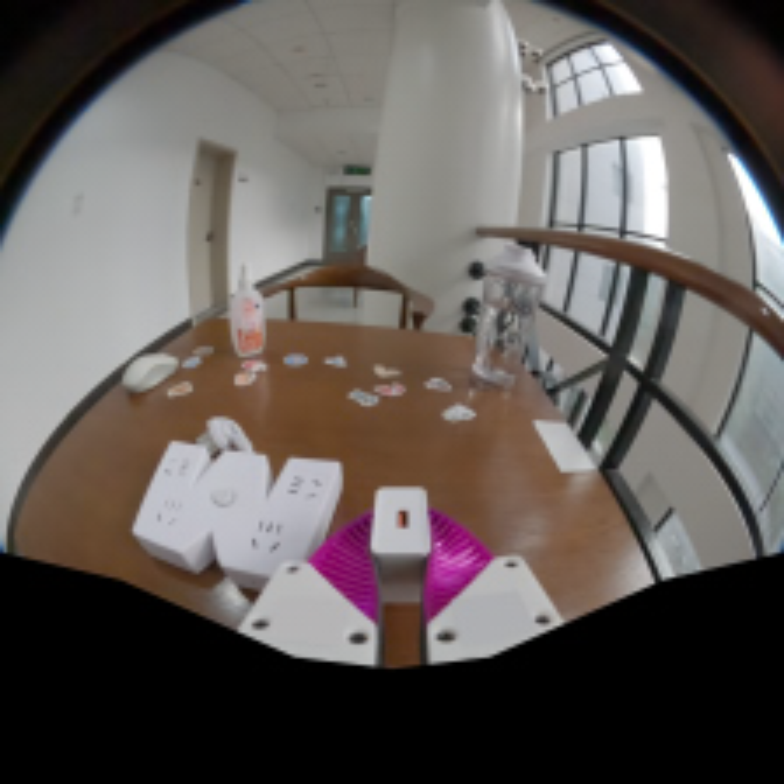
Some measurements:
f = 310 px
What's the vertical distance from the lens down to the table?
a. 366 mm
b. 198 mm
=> b
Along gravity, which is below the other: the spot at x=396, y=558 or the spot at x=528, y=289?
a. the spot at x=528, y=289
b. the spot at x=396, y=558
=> b
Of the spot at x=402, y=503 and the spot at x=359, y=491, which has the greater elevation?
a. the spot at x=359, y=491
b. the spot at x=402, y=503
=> b
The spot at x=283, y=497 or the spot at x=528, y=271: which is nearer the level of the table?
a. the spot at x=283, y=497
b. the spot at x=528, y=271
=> a
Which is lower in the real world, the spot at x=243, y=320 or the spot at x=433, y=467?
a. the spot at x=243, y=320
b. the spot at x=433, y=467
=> b
